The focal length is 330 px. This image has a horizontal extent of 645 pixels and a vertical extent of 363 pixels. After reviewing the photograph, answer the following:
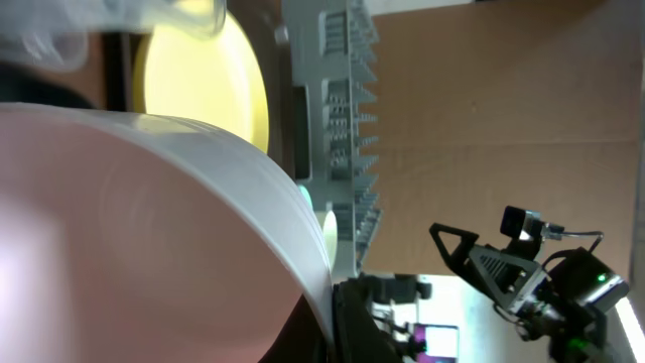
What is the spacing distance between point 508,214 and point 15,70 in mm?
510

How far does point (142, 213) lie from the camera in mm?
121

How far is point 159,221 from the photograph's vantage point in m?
0.122

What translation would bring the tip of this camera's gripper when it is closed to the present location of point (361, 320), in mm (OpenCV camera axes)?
(9, -4, -26)

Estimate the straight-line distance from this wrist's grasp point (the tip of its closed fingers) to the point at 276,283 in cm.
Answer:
2.9

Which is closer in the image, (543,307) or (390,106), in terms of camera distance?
(543,307)

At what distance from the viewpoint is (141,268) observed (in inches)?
5.09

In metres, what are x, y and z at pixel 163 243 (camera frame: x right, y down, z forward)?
(-0.063, 0.024, 0.126)

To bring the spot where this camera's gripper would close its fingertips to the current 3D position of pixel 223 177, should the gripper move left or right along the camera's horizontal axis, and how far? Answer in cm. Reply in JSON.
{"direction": "left", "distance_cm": 2.0}

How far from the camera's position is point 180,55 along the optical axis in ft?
0.879

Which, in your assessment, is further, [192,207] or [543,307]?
[543,307]

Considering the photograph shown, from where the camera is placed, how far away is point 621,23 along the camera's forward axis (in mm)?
840

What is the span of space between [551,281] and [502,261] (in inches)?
4.75

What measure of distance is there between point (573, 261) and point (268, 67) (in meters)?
0.475

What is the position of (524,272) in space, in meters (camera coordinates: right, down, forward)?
(0.227, 0.103, 0.369)

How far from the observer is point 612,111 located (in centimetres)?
86.4

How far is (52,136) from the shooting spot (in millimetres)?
93

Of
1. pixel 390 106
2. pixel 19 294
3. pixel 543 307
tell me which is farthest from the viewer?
pixel 390 106

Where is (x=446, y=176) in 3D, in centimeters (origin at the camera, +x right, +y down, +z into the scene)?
(36.9, -1.5, 99.1)

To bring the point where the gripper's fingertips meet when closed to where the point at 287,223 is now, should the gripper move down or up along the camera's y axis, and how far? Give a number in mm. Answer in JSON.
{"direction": "up", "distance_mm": 24}

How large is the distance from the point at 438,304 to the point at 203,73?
273.8 centimetres

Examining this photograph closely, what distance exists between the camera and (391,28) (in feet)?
3.239

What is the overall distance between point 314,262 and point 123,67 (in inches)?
8.23

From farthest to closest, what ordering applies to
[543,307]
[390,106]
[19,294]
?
1. [390,106]
2. [543,307]
3. [19,294]

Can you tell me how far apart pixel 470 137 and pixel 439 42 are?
11.51 inches

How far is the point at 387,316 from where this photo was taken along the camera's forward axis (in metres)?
2.723

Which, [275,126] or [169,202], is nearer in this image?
[169,202]
